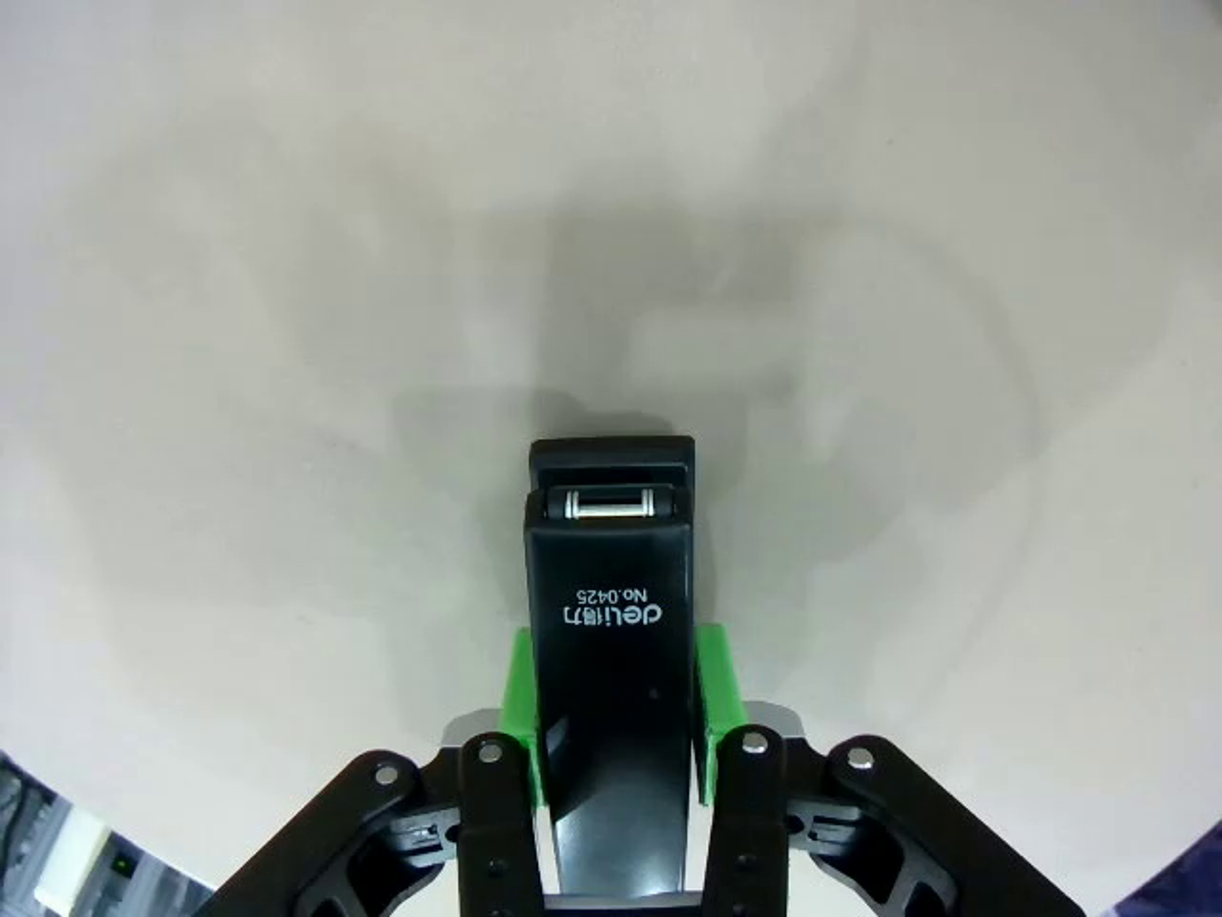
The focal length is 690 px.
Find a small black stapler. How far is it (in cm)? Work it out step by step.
Position in the image: (611, 631)
Edge pixels: (533, 668), (697, 664)
Span in the image = sqrt((697 - 533)^2 + (668 - 664)^2) = 164 px
Actual span: about 2.8 cm
Distance = focal length * actual span / span in the image = 690 * 2.8 / 164 = 11.8 cm
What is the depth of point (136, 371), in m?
0.14
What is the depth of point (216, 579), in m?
0.16
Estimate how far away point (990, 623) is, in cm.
16.5
